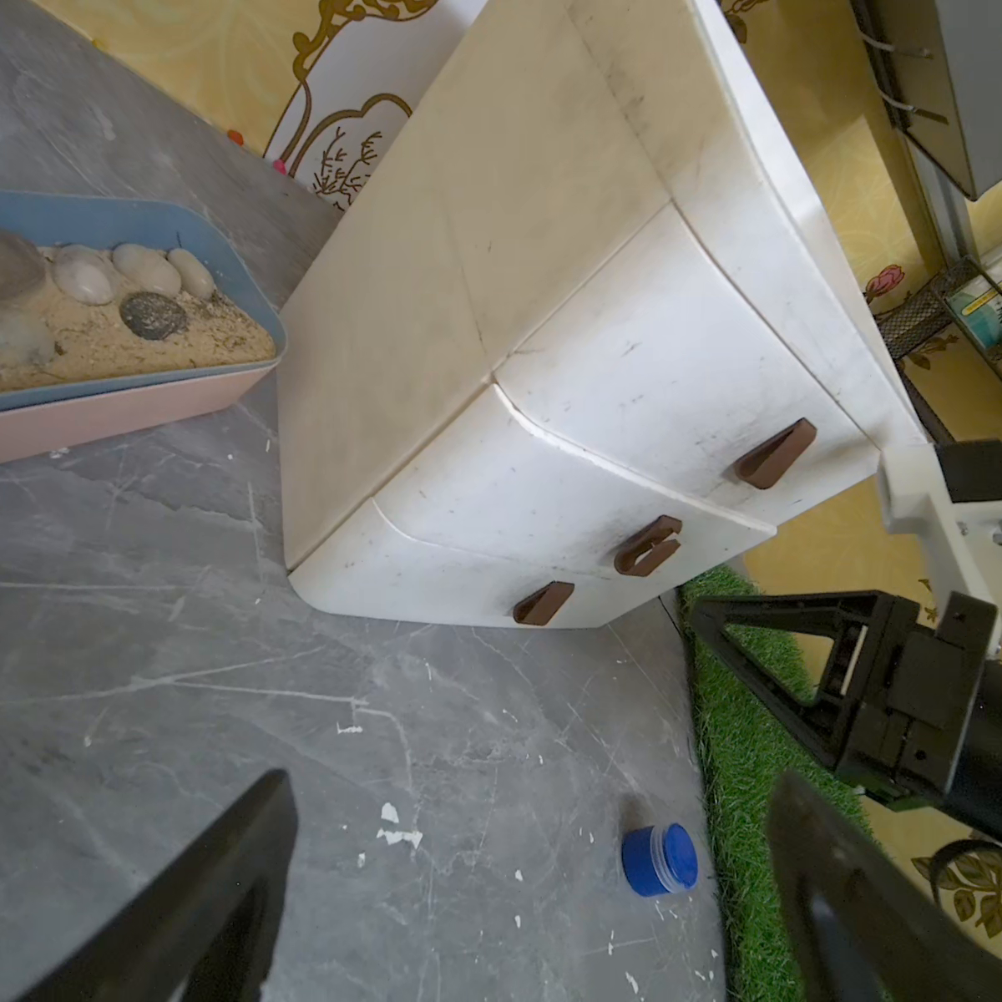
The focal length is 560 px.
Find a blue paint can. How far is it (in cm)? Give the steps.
Location: (655, 850)
Edges: (622, 866), (696, 854)
Size in pixels = √((696 - 622)² + (866 - 854)²) = 75 px
True size ≈ 4.5 cm
Depth = focal length · true size / size in pixels = 560 · 4.5 / 75 = 33.6 cm
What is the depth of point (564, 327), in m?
0.17
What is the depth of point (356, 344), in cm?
26.1
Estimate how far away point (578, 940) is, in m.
0.29
